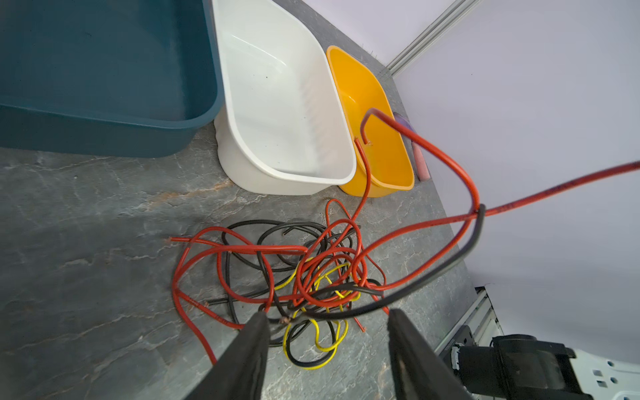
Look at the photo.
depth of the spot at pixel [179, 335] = 16.7 centimeters
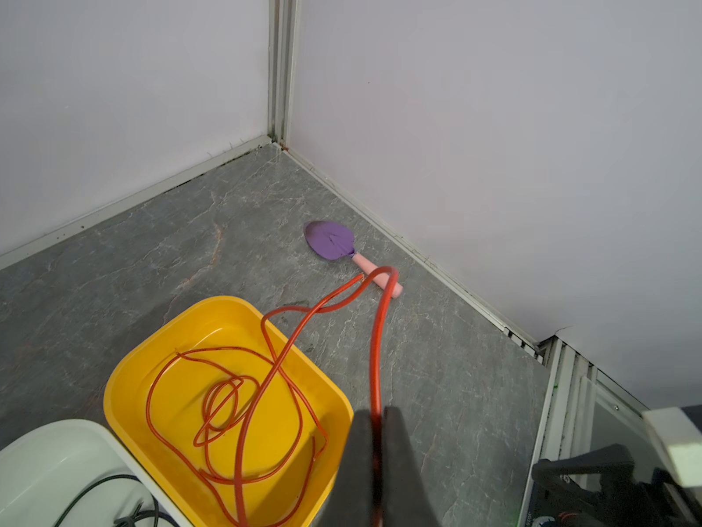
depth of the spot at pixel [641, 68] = 30.3 centimeters
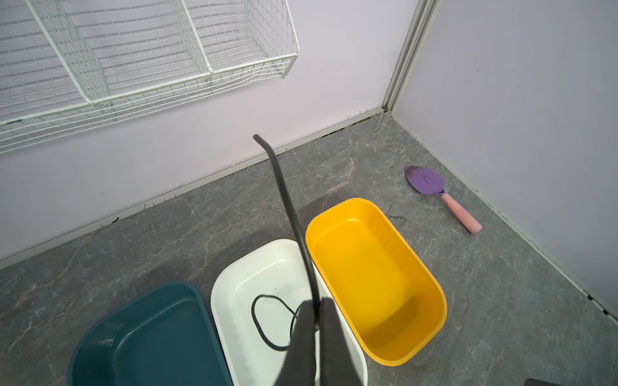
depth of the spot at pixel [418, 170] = 56.2 centimeters
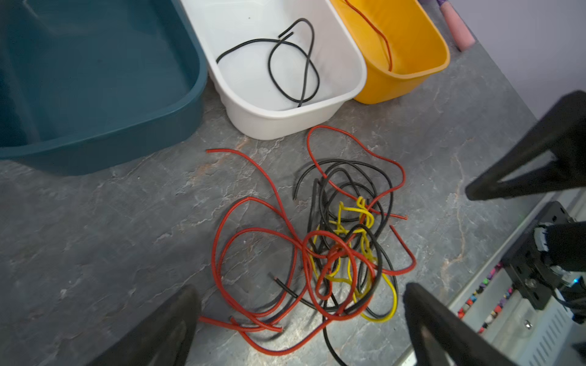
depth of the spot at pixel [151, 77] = 22.0 centimeters
